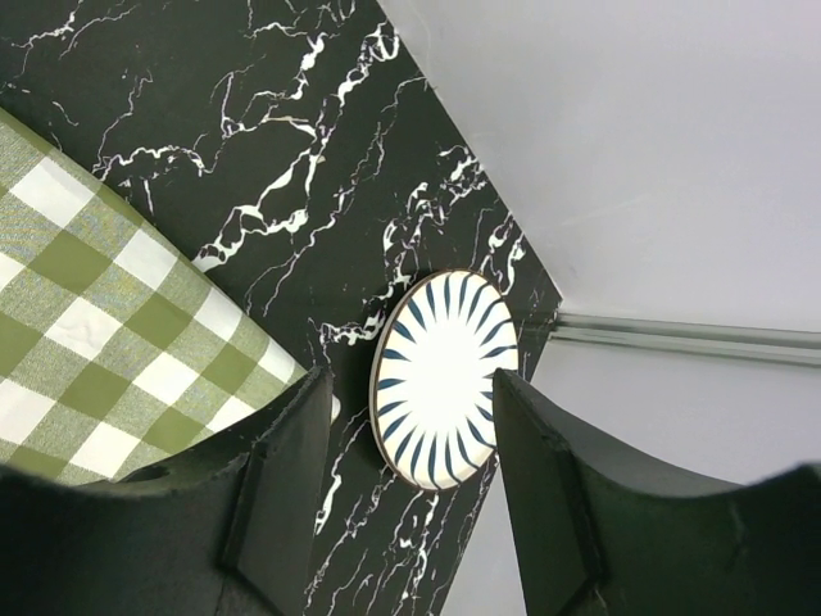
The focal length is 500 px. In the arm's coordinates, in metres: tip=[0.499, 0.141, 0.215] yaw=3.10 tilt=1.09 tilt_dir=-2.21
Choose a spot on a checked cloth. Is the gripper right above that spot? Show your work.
Checked cloth: at (130, 359)
Where the gripper would land: (168, 340)
Offset right in the picture ≈ -0.019 m
Offset up in the picture ≈ -0.010 m
Picture right, in the arm's axes = (cos(yaw), sin(yaw)) = (cos(3.10), sin(3.10)) = (-0.999, 0.042)
Picture up, in the arm's axes = (-sin(yaw), cos(yaw)) = (-0.042, -0.999)
Move = offset right × picture right + offset up × picture up = -0.019 × (-0.999, 0.042) + (-0.010) × (-0.042, -0.999) = (0.019, 0.009) m
Goal = tip + move = (0.499, 0.141) + (0.019, 0.009) = (0.518, 0.150) m
Length of the move = √(0.019² + 0.009²) = 0.021 m
Lined up (within 0.02 m)? 0.021 ≥ 0.02, so no
